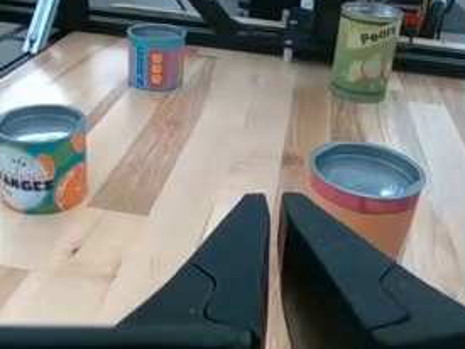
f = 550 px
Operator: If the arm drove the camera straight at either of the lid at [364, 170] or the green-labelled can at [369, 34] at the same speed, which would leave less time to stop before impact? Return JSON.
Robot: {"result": "the lid"}
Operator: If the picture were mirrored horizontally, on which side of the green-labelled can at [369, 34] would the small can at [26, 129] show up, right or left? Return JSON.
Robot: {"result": "right"}
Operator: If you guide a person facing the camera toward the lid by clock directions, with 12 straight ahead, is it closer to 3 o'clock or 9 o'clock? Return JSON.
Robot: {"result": "9 o'clock"}
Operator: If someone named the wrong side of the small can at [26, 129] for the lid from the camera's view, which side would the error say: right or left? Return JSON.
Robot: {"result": "left"}
